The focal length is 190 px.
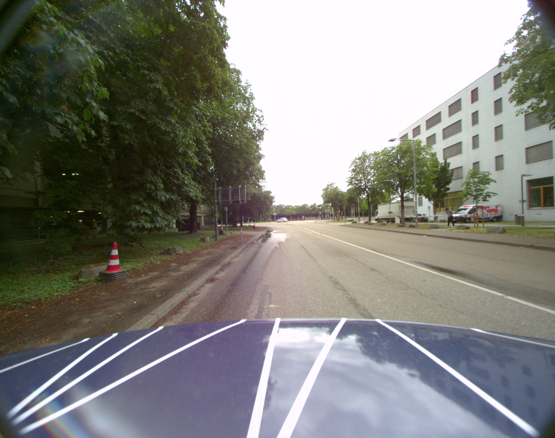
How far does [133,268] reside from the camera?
6532 mm

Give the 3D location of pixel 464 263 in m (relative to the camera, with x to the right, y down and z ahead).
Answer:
(6.31, 1.43, 6.59)

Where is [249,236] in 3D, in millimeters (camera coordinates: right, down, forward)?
(-2942, 1522, 20019)

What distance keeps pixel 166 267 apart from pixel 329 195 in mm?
43461

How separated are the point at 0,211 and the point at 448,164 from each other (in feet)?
160

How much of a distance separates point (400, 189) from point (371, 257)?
792 inches

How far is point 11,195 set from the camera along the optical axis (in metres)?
8.42

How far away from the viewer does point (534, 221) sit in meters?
22.5

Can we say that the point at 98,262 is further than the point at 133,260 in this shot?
No

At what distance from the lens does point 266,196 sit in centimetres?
3099

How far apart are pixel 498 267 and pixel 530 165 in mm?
28917

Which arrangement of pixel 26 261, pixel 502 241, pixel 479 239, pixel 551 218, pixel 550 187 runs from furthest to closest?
pixel 550 187, pixel 551 218, pixel 479 239, pixel 502 241, pixel 26 261

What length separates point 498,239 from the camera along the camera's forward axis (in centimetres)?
1027

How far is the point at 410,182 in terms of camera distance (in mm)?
21570

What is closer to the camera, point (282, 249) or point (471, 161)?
point (282, 249)

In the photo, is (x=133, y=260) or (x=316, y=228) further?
(x=316, y=228)

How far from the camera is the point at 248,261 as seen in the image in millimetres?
8260

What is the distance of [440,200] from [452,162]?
7605 millimetres

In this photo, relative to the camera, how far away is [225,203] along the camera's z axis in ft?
46.9

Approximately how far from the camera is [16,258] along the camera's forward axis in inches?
278

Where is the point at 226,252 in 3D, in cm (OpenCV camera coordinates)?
(-259, 158, 972)

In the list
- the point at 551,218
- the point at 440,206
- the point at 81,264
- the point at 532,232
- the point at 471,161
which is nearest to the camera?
the point at 81,264

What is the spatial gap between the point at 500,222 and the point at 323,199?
3312 centimetres
